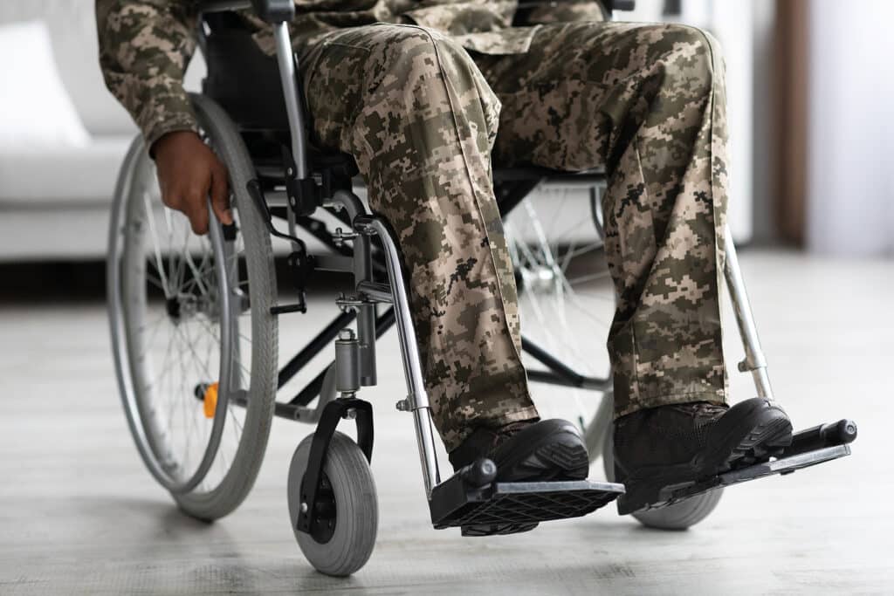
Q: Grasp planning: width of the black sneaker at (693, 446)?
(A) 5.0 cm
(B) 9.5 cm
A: (B)
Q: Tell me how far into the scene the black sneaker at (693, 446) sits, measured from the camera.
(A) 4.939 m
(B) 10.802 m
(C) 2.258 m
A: (C)
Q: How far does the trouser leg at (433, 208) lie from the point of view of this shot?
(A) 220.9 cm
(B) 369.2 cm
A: (A)
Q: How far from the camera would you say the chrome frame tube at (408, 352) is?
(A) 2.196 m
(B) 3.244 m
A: (A)
